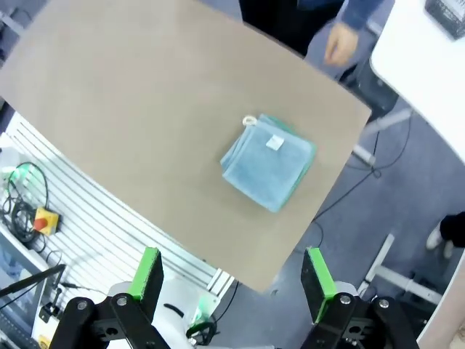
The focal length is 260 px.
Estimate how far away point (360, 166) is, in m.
1.601
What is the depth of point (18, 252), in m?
0.690
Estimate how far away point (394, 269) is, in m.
1.574
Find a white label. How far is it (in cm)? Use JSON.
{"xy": [275, 142], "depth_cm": 64.3}
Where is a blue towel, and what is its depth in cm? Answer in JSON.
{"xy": [265, 163], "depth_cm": 63.5}
